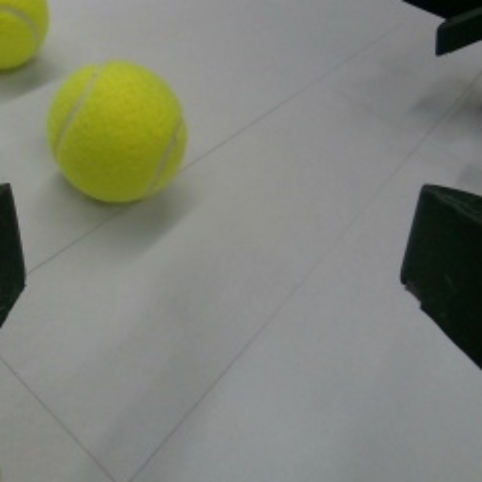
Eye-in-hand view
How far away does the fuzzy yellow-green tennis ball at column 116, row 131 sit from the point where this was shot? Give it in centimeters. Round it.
19
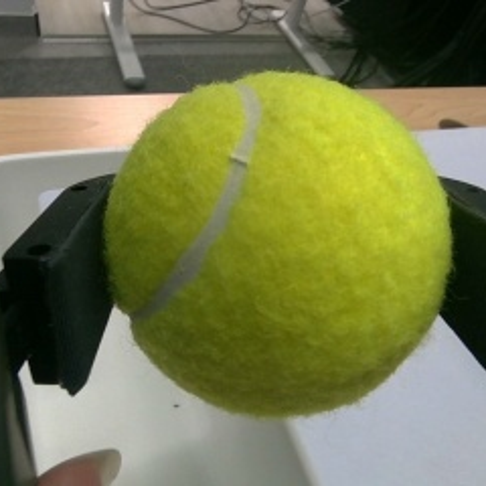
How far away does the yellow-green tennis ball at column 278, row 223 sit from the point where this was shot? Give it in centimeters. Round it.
6
